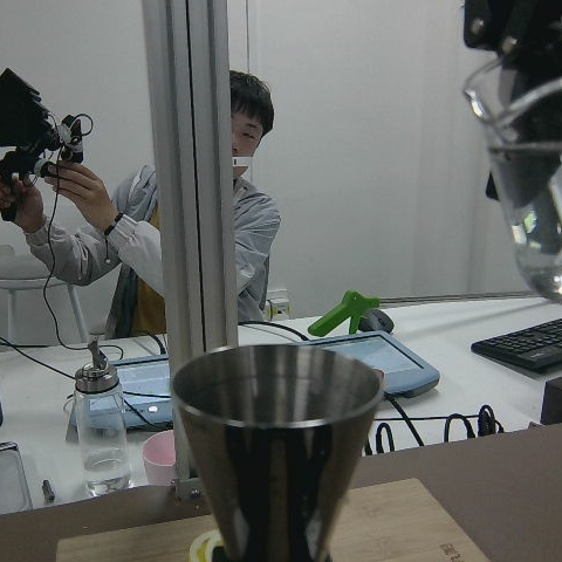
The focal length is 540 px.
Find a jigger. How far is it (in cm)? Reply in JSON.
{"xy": [260, 412], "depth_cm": 15.7}
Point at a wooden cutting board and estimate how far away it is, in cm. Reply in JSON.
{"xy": [392, 521], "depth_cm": 46.1}
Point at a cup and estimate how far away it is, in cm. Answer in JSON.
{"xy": [158, 450], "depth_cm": 66.5}
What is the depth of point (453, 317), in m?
1.254
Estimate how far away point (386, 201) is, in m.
2.624
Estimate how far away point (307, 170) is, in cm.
250.4
